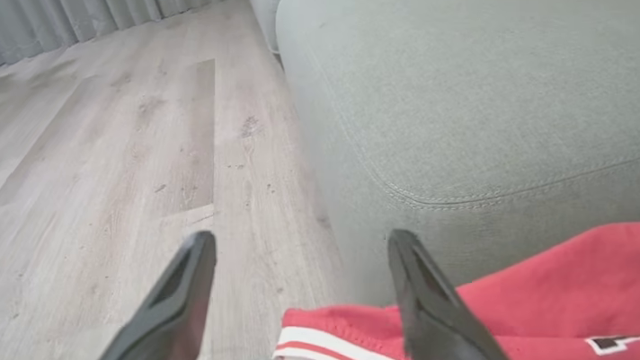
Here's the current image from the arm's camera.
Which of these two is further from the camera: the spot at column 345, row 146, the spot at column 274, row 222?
the spot at column 274, row 222
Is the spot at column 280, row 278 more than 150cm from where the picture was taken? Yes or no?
no
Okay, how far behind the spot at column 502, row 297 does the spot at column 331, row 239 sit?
65cm
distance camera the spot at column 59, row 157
147cm
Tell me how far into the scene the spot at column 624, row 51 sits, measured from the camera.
46cm
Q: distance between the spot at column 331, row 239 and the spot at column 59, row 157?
111cm
